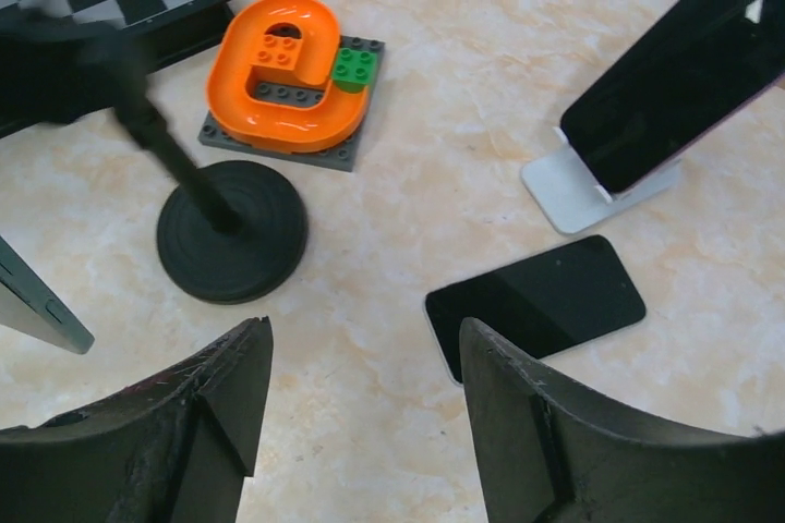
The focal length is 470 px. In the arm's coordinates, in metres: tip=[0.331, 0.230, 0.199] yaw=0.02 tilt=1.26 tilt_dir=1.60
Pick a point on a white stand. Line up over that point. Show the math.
White stand: pixel (572, 196)
Going straight down, the gripper lands at: (366, 399)
Offset right in the picture ≈ 0.156 m
Offset up in the picture ≈ 0.149 m
Picture right, in the arm's axes = (cos(yaw), sin(yaw)) = (cos(0.02), sin(0.02)) = (1.000, 0.020)
Picture up, in the arm's axes = (-sin(yaw), cos(yaw)) = (-0.020, 1.000)
Move = offset right × picture right + offset up × picture up = 0.156 × (1.000, 0.020) + 0.149 × (-0.020, 1.000) = (0.153, 0.152) m
Goal = tip + move = (0.331, 0.230) + (0.153, 0.152) = (0.484, 0.382) m
Distance to move = √(0.153² + 0.152²) = 0.216 m
Lined up to begin with (within 0.02 m)? 0.216 ≥ 0.02, so no
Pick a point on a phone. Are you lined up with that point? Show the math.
Phone: pixel (559, 299)
Going straight down, the gripper lands at: (366, 399)
Offset right in the picture ≈ 0.135 m
Offset up in the picture ≈ 0.067 m
Picture right, in the arm's axes = (cos(yaw), sin(yaw)) = (cos(0.02), sin(0.02)) = (1.000, 0.020)
Picture up, in the arm's axes = (-sin(yaw), cos(yaw)) = (-0.020, 1.000)
Move = offset right × picture right + offset up × picture up = 0.135 × (1.000, 0.020) + 0.067 × (-0.020, 1.000) = (0.134, 0.070) m
Goal = tip + move = (0.331, 0.230) + (0.134, 0.070) = (0.465, 0.300) m
Distance to move = √(0.134² + 0.070²) = 0.151 m
Lined up (within 0.02 m)? 0.151 ≥ 0.02, so no
